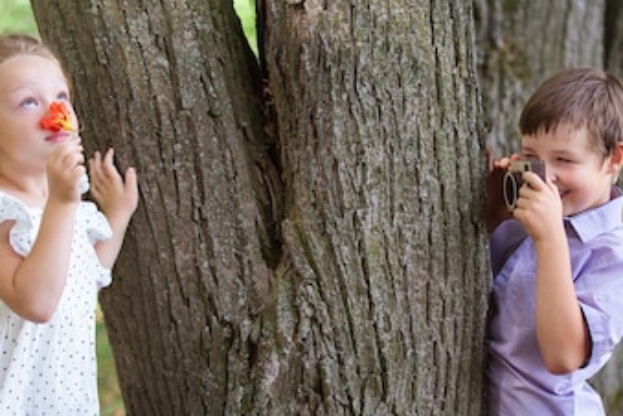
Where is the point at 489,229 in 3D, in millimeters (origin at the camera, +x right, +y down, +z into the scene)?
(444, 53, 3170)

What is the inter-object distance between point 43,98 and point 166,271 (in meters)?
0.49

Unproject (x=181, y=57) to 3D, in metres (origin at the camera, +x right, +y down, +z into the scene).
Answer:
(-0.30, -0.35, 2.95)

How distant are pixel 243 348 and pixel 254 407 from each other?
137mm

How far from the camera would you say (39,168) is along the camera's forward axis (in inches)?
110

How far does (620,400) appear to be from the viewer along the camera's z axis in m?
4.16

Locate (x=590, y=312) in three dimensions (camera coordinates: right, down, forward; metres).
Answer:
(0.61, 0.23, 2.78)

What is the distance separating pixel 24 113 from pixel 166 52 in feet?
1.21

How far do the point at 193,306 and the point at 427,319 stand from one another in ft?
1.78

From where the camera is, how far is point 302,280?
2.91 metres

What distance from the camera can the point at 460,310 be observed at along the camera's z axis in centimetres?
298

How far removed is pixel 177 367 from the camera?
2984 mm

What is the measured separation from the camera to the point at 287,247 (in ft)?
9.65

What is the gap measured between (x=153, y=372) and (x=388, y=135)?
2.60ft

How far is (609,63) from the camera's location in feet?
14.1

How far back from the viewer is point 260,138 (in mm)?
3062

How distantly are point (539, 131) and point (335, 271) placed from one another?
585mm

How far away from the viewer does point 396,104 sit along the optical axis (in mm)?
2941
